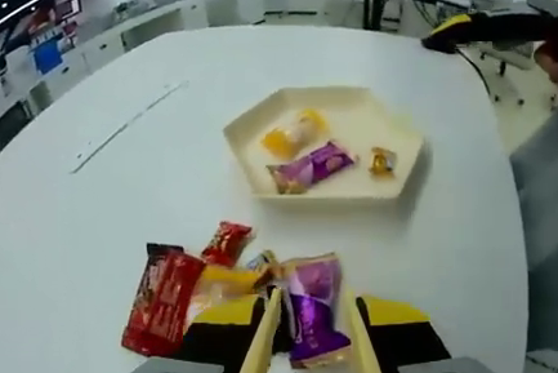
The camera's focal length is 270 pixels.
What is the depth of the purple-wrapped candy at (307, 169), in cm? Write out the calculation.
Physical size: about 7.8 cm
Opposite edges: (276, 182), (349, 153)
Size in pixels = sqrt((349 - 276)^2 + (182 - 153)^2) = 79 px
Depth = focal length * physical size / size in pixels = 270 * 7.8 / 79 = 26.7 cm
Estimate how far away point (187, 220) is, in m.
0.241
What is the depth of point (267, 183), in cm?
26.0
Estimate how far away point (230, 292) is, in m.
0.174
